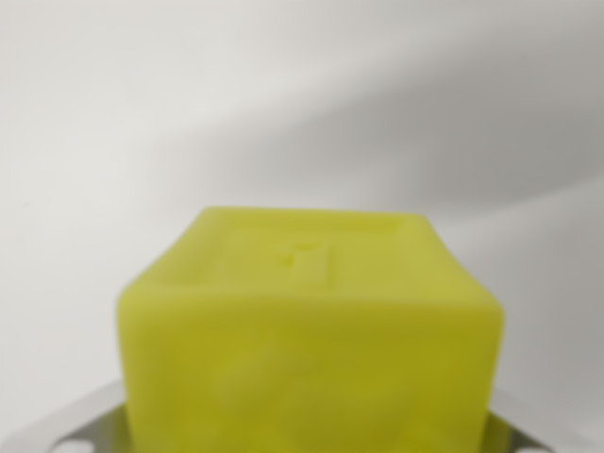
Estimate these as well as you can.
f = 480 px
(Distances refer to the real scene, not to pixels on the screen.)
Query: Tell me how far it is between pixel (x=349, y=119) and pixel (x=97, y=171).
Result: 12.3 cm
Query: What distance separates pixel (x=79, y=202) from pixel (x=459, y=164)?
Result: 18.5 cm
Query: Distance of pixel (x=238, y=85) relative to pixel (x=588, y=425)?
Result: 26.5 cm
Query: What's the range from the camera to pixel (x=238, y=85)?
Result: 22.0 cm
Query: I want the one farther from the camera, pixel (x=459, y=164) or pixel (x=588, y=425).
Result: pixel (x=588, y=425)
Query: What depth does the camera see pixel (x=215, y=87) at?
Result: 22.0 cm
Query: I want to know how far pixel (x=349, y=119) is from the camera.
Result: 22.4 cm
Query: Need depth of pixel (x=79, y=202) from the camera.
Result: 23.5 cm
